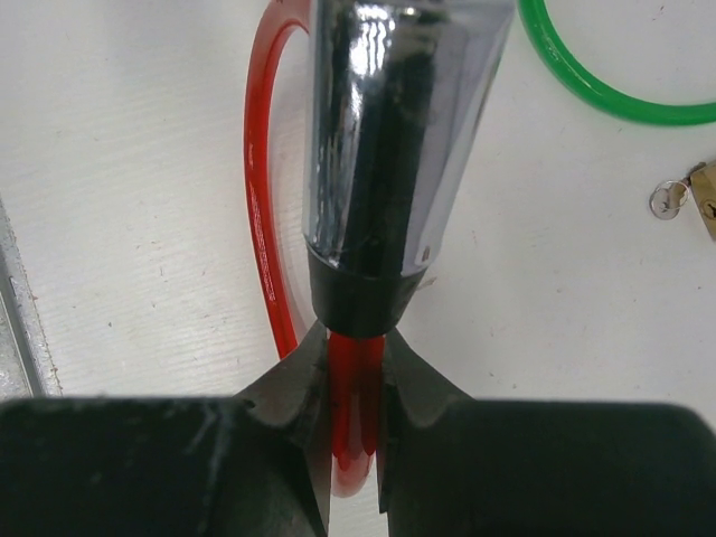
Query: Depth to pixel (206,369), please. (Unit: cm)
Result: The camera is 26.5cm from pixel (206,369).
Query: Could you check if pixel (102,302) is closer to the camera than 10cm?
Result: no
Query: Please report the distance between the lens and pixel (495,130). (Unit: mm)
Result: The depth is 261mm.
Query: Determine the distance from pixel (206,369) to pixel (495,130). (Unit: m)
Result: ~0.227m
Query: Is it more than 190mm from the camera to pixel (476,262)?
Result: yes
